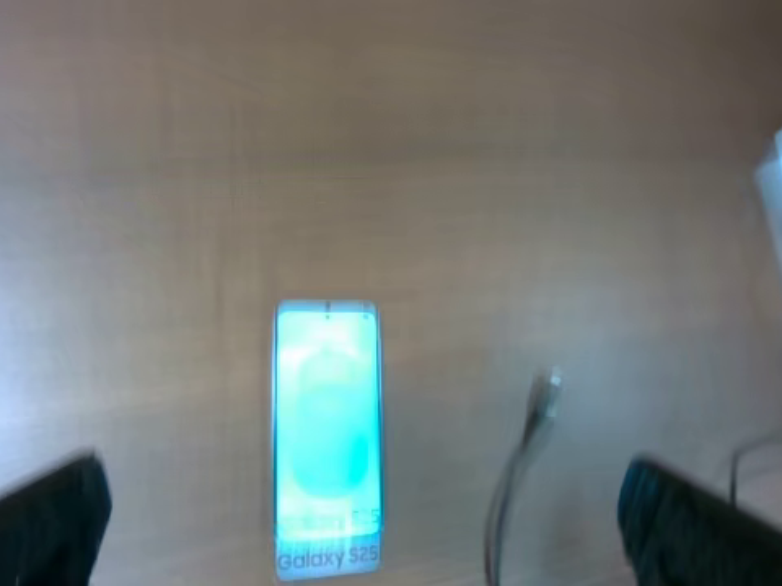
Query: Where's the phone at (x=326, y=417) relative to the claw, left or right?
Result: Left
Query: Along the gripper's pointing direction, how far is the fingertip plane from the phone at (x=326, y=417)?
Result: 20.2 centimeters
